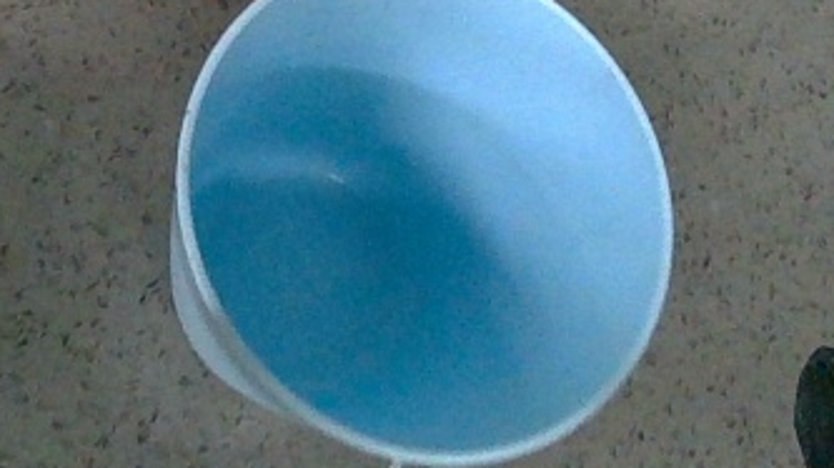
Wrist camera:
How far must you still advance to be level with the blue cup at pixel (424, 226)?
Approx. 104 millimetres.
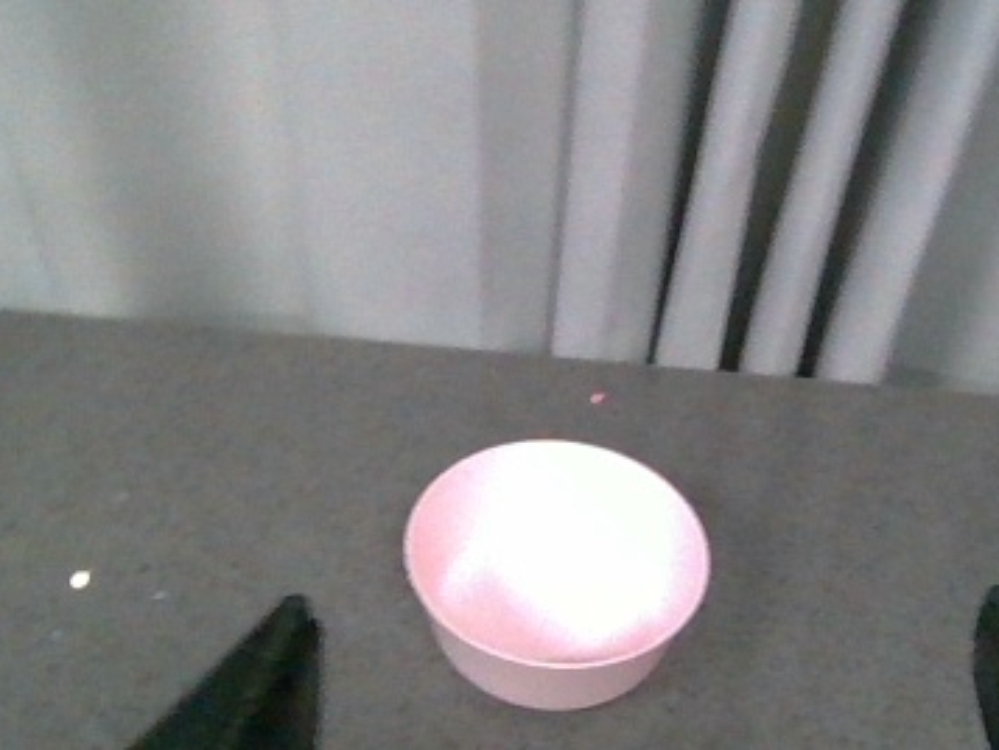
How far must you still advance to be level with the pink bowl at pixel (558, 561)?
Approx. 311 millimetres.
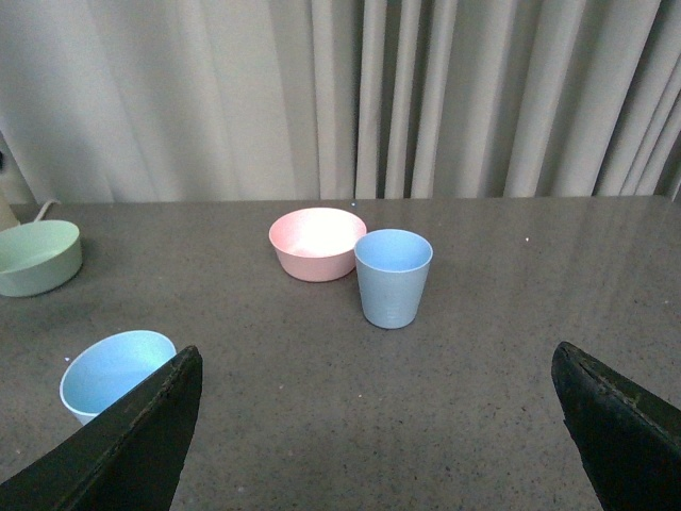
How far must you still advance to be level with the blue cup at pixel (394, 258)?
Approx. 323 millimetres.
